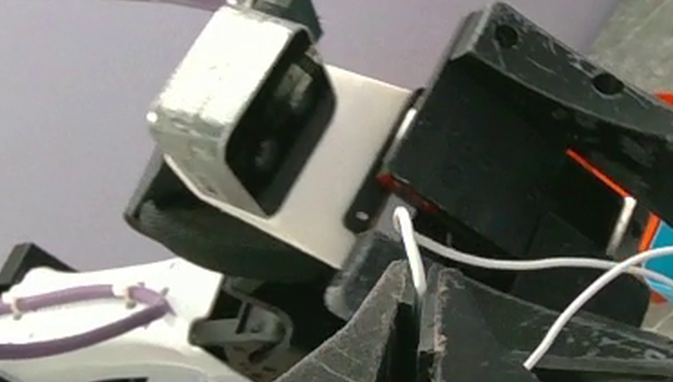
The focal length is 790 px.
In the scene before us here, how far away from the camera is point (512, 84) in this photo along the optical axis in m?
0.22

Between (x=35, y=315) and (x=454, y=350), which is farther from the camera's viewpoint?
(x=35, y=315)

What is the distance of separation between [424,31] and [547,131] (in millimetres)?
683

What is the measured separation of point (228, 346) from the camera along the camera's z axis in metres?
0.37

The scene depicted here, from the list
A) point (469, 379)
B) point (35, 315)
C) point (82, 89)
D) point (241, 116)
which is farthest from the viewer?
point (82, 89)

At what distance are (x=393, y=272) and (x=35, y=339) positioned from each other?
0.37 m

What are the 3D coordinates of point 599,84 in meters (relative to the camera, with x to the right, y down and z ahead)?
(0.077, -0.031, 0.219)

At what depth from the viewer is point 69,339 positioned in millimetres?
428

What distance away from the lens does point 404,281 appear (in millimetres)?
128

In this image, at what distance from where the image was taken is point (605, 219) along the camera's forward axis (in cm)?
24.7

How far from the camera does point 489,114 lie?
0.23 metres

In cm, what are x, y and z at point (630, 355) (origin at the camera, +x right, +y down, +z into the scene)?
(7.0, 3.9, 17.8)

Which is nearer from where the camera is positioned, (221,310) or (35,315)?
(221,310)

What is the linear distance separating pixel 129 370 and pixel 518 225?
0.29m

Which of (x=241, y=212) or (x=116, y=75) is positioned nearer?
(x=241, y=212)

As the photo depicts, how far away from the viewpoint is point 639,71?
32.93 inches

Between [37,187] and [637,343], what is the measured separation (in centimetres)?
72.2

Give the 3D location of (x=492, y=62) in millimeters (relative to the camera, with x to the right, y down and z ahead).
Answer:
(44, -36, 215)

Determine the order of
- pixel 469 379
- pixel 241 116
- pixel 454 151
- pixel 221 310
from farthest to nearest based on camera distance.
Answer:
pixel 221 310
pixel 454 151
pixel 241 116
pixel 469 379

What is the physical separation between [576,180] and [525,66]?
47 millimetres

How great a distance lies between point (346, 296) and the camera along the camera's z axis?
0.667 ft

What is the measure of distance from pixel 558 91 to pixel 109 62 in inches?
25.73

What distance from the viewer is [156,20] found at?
0.80 metres
